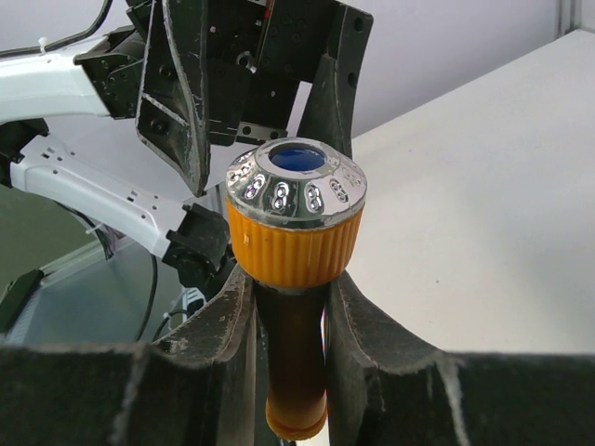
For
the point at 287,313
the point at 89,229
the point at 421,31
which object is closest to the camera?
the point at 287,313

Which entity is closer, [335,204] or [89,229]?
[335,204]

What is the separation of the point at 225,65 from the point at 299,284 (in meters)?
0.17

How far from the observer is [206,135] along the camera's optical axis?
0.593 feet

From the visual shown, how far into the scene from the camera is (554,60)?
693mm

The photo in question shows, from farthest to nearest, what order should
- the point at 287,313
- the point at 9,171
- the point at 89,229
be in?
the point at 89,229 > the point at 9,171 > the point at 287,313

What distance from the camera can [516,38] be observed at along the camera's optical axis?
777 millimetres

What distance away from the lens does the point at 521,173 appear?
547mm

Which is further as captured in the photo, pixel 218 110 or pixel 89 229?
pixel 89 229

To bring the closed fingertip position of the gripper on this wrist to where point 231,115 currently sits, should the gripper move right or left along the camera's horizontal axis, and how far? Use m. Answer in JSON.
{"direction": "left", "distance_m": 0.040}

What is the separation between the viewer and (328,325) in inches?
4.92

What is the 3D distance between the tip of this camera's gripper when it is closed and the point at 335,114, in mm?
111

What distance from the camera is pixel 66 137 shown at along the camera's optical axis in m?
0.73

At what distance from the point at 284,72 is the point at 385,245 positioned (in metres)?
0.35

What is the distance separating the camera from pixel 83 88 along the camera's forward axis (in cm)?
33.8

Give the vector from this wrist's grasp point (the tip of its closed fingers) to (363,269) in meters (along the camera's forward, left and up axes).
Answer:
(0.389, -0.090, -0.046)

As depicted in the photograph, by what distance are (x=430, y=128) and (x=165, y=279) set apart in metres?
0.53

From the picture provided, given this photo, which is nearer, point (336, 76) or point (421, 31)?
point (336, 76)

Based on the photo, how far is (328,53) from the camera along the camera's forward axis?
0.800ft

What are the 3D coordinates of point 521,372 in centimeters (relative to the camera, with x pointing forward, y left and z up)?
(3.3, -1.9, -1.3)

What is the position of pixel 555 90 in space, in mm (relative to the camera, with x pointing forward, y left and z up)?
(638, -416, 213)

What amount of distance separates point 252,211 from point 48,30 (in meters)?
0.72

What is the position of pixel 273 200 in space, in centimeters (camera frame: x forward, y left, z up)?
(9.3, 0.5, 0.5)

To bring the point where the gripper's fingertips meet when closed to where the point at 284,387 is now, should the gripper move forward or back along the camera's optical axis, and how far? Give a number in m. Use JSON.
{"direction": "back", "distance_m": 0.023}

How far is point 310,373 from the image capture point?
0.12m

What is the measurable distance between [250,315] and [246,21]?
0.20 metres

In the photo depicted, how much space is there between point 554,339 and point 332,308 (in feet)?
1.24
